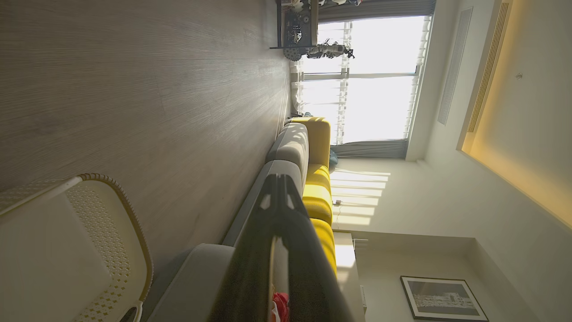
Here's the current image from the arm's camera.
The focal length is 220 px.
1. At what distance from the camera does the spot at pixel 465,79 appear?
Depth: 3238mm.
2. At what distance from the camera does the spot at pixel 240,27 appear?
Depth: 1372mm.
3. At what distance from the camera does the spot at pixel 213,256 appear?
Depth: 656mm.
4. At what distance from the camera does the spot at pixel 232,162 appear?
Depth: 1287mm.
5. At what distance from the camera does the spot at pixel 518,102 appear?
Depth: 2472mm.
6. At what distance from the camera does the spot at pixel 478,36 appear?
Depth: 2961mm.
